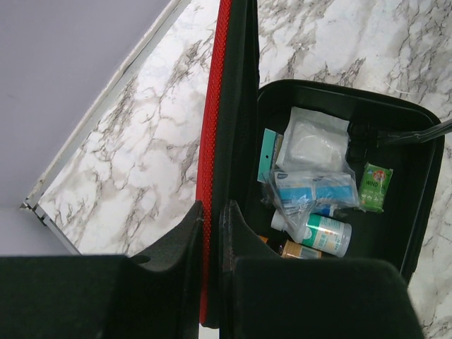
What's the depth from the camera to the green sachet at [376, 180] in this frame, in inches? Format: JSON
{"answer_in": 14.3}

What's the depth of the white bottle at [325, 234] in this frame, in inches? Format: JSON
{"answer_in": 13.7}

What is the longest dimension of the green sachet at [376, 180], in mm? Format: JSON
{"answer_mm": 59}

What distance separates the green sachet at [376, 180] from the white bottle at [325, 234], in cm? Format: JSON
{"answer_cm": 10.0}

